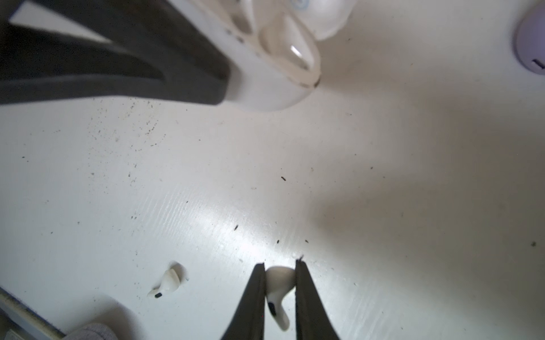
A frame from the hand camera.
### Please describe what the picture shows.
Dark gripper fingers are at a small white earbud-like object on a white surface scattered with dark specks, with a similar white object lying to the left and a black part touching a white plastic object above.

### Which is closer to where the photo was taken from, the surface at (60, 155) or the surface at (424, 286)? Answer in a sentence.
Of the two, the surface at (60, 155) and the surface at (424, 286), the one nearest the camera is the surface at (424, 286).

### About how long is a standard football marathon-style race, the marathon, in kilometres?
About 42 kilometres

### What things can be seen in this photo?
Gripper fingers, white earbuds, a white plastic object, a black gripper-like part, purple objects, dark specks, a white surface

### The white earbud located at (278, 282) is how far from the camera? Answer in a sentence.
From where the picture was taken, the white earbud located at (278, 282) is about 8.5 cm away.

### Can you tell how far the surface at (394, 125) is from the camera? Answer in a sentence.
The depth of the surface at (394, 125) is 14.3 cm.

